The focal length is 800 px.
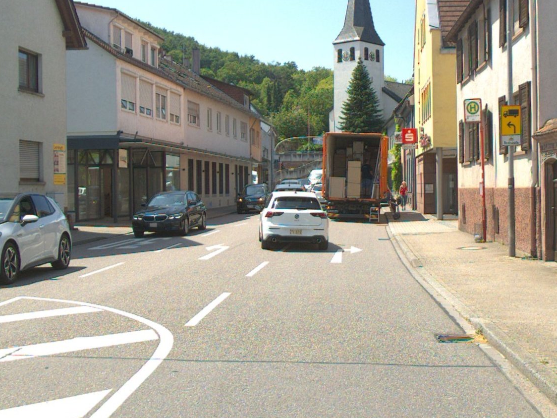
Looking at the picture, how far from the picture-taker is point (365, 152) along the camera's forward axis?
137 ft

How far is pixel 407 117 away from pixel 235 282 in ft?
140

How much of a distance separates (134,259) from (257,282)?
605 centimetres

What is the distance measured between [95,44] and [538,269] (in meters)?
24.6

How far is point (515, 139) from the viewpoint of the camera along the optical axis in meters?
16.9

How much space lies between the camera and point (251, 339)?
27.5 ft

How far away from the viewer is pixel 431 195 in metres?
41.0

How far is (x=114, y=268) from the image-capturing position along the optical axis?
53.5 feet

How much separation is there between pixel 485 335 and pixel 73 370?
434 centimetres

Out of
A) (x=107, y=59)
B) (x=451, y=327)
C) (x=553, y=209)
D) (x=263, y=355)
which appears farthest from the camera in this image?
(x=107, y=59)

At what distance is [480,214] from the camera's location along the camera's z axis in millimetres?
23500

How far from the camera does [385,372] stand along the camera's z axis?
22.3 ft

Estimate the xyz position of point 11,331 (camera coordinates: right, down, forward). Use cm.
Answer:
(-285, 125, 872)

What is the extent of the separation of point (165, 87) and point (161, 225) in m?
15.5

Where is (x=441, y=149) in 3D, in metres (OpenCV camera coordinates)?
(7.77, -2.69, 37.66)

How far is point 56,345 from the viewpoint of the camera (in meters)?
7.89

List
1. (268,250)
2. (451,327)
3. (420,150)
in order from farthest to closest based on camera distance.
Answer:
(420,150)
(268,250)
(451,327)

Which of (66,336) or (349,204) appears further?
(349,204)

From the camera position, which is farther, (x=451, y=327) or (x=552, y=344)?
(x=451, y=327)

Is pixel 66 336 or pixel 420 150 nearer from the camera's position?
pixel 66 336

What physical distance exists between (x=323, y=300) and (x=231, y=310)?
1.50m

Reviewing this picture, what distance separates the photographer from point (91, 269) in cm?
1639

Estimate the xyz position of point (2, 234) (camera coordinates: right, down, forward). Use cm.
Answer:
(-473, 42, 1399)
